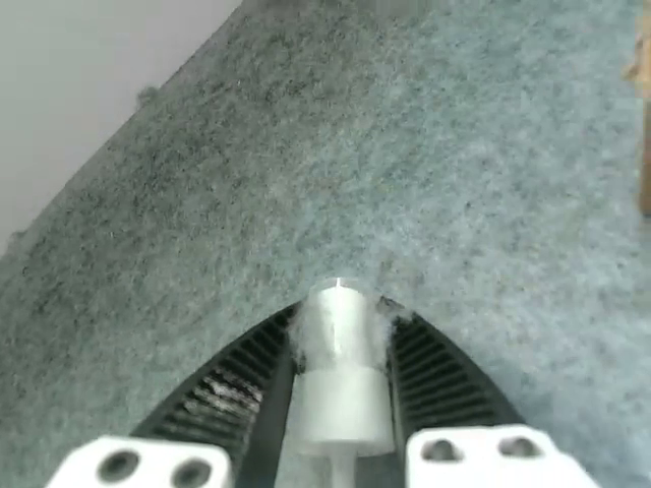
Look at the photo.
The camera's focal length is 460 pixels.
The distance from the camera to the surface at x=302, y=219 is 158 mm.
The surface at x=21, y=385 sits 183 mm from the camera.
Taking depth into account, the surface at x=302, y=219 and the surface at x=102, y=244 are 99 mm apart.
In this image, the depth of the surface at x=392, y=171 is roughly 151 mm.
